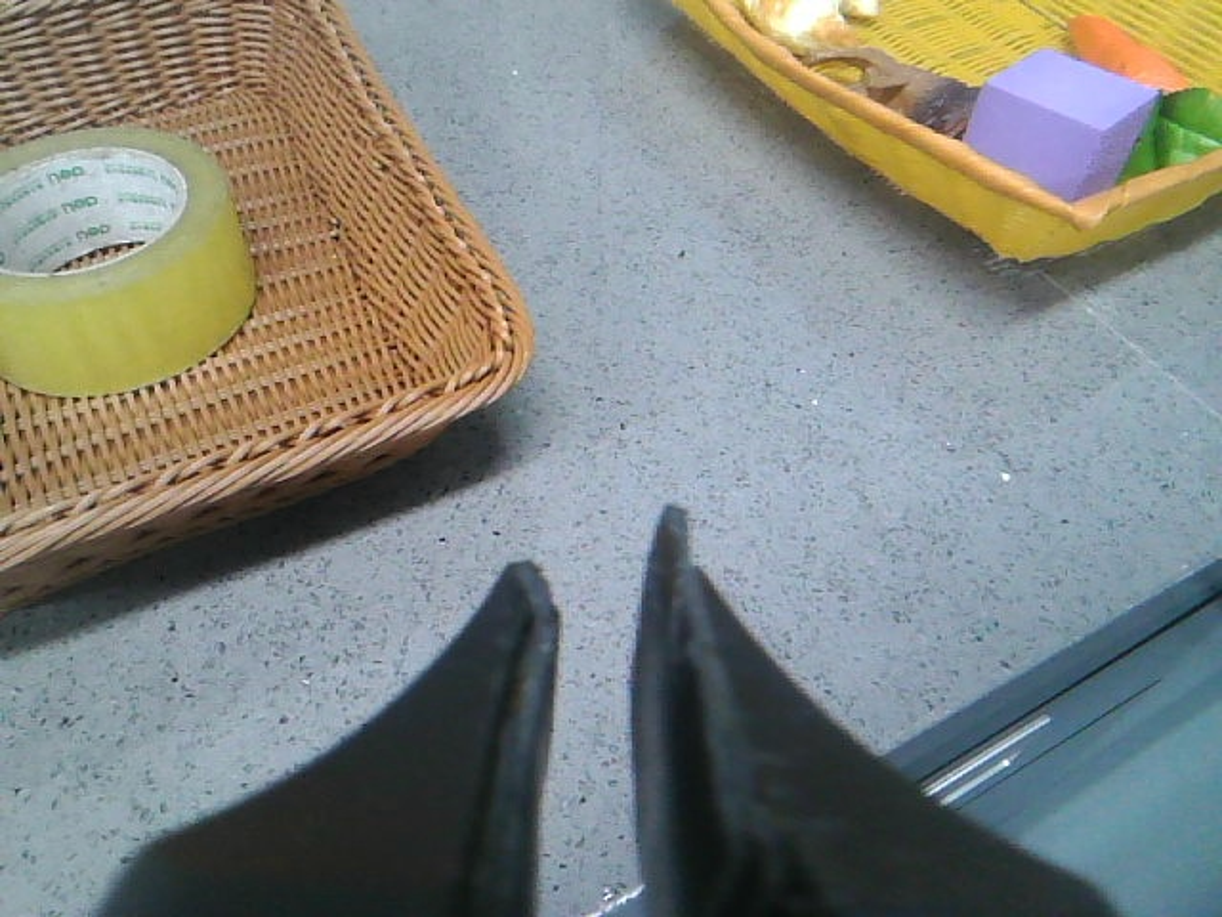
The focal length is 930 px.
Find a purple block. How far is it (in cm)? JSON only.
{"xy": [1058, 119], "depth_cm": 41.7}
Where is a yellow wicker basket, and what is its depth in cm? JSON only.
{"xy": [969, 39], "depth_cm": 60.7}
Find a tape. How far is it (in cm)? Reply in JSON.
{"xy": [121, 323], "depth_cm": 34.9}
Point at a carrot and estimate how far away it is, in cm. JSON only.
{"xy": [1104, 46], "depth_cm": 54.6}
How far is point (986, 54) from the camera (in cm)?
59.4
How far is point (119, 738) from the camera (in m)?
0.298
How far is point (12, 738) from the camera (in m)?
0.297
